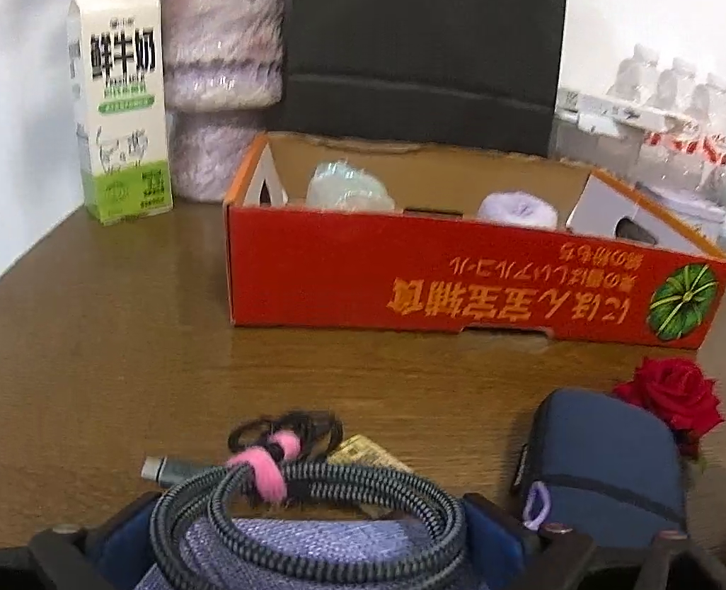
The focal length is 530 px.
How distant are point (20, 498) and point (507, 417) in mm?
219

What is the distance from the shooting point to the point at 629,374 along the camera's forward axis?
11.32 inches

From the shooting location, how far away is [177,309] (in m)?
0.306

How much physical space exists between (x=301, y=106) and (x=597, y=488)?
41.1 centimetres

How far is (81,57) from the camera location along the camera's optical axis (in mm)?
366

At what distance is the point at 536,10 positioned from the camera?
0.427 meters

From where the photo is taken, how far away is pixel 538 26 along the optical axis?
0.434 metres

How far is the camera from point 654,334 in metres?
0.316

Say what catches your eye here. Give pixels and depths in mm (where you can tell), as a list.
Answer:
- milk carton [122,125]: 412 mm
- navy case [607,464]: 173 mm
- coiled braided cable [318,536]
- red cardboard box [471,293]: 290 mm
- vase [222,75]: 434 mm

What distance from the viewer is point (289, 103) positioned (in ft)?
1.524

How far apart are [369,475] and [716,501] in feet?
0.579

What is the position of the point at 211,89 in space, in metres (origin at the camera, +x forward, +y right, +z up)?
(0.434, -0.129, 0.187)

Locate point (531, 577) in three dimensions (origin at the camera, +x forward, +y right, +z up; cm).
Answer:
(7.5, 2.9, -4.5)

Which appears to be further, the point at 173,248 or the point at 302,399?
the point at 173,248

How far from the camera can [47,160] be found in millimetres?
565

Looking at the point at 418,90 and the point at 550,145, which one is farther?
the point at 550,145

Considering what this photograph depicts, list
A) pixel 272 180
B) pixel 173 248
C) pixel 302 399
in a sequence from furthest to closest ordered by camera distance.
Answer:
pixel 272 180 > pixel 173 248 > pixel 302 399

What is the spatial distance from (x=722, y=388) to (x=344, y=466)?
274mm
